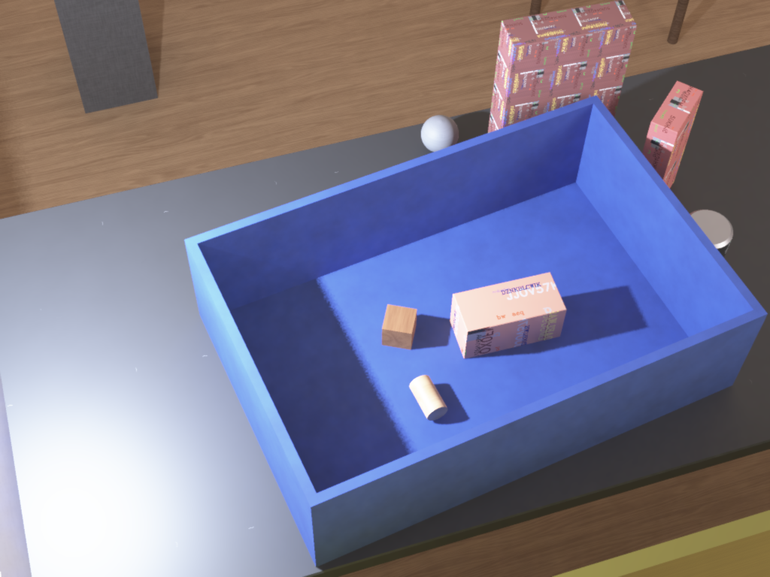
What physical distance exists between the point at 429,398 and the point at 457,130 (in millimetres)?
458

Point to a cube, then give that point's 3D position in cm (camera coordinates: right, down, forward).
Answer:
(398,327), at (1.8, 5.1, 158.2)

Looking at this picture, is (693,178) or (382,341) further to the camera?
(693,178)

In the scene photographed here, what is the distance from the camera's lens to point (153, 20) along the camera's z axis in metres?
3.270

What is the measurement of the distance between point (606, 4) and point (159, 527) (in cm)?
88.9

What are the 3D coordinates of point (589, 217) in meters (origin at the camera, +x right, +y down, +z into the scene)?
(0.298, -0.103, 1.743)

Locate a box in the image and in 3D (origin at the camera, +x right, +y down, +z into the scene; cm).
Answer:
(671, 131), at (38.0, -20.9, 159.0)

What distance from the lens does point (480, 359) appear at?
5.256 feet

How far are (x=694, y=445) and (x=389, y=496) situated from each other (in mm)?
427

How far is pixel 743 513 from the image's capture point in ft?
8.059

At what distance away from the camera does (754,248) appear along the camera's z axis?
1719mm

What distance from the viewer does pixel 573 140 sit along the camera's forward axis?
169.2cm

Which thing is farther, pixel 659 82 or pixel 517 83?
pixel 659 82

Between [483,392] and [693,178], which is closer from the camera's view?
[483,392]

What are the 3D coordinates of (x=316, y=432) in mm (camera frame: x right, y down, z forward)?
(-87, 184, 1536)

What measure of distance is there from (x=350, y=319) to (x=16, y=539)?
1.696 ft

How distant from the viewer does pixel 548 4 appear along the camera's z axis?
3326 millimetres

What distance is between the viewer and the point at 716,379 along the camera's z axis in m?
1.544

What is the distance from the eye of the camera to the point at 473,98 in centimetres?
311.8
